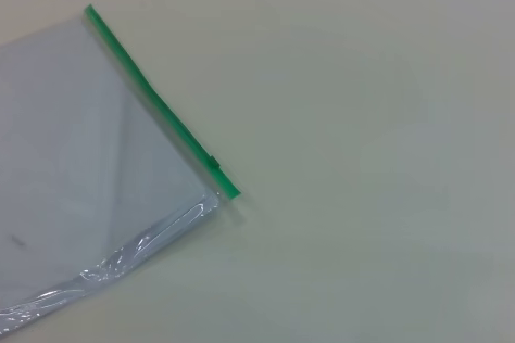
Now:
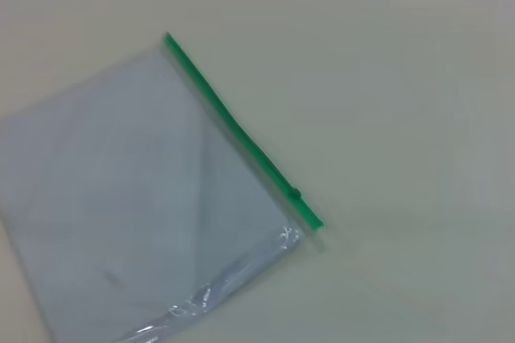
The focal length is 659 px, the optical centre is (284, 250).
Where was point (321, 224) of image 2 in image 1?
[238, 193]
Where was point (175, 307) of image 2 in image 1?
[86, 271]
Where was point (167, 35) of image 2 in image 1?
[90, 7]
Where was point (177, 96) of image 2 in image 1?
[97, 65]
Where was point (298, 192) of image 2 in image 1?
[216, 162]
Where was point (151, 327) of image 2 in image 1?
[60, 290]
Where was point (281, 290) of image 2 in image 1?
[196, 256]
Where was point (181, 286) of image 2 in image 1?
[94, 250]
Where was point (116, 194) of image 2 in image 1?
[29, 158]
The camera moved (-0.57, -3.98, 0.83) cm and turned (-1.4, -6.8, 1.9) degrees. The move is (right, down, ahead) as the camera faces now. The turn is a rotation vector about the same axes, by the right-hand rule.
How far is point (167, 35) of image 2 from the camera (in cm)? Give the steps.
Same point in image 1: (90, 7)
Lens distortion: small
Corrected for the turn = (90, 7) rotated by (1.4, 6.8, -1.9) degrees = (163, 1)
Parallax in y = 1 − 35 = -34 px
Pixels from centre = 1 − 250 = -249 px
Depth = (focal length × move down − pixels from centre × move ahead) / parallax = (659 × (-3.98) − (-249) × 0.83) / (-34) = (-2622.82 − (-206.67)) / (-34) = -2416.15 / (-34) = 71.1 cm
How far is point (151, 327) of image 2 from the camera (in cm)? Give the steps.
Same point in image 1: (60, 290)
Lens distortion: small
Corrected for the turn = (60, 290) rotated by (1.4, 6.8, -1.9) degrees = (146, 279)
Parallax in y = 279 − 327 = -48 px
Pixels from centre = 279 − 250 = 29 px
Depth = (focal length × move down − pixels from centre × move ahead) / parallax = (659 × (-3.98) − 29 × 0.83) / (-48) = (-2622.82 − 24.07) / (-48) = -2646.89 / (-48) = 55.1 cm
